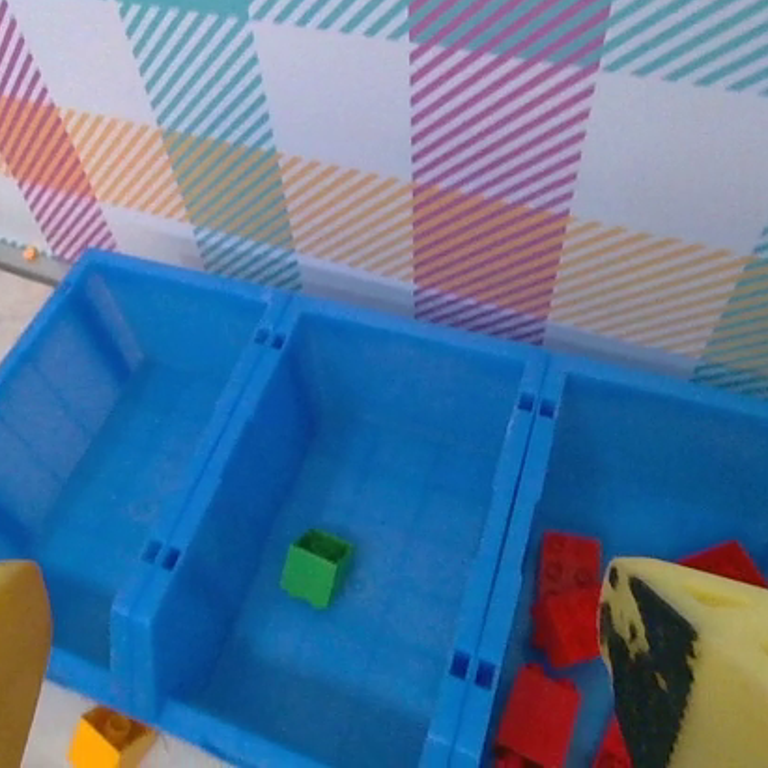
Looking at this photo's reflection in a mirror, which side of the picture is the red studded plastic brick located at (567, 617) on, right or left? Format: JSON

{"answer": "left"}

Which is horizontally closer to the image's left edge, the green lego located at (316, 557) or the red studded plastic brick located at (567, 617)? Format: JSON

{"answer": "the green lego"}

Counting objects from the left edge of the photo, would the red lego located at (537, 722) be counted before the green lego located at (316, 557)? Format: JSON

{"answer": "no"}

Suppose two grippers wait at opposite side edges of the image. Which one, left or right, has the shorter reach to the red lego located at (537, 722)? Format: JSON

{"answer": "right"}

